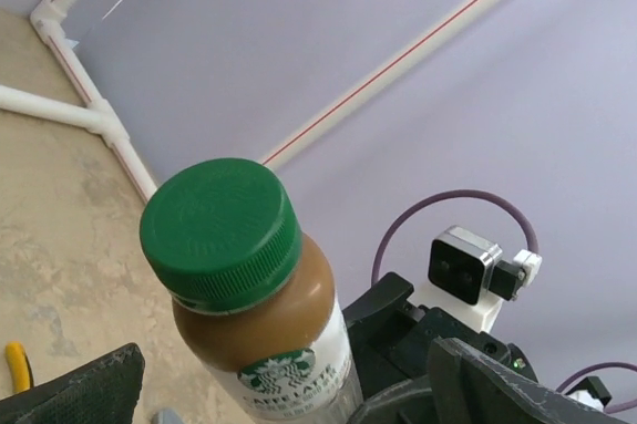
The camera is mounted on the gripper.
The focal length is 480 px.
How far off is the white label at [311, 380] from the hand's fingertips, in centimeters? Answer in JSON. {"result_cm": 1.5}
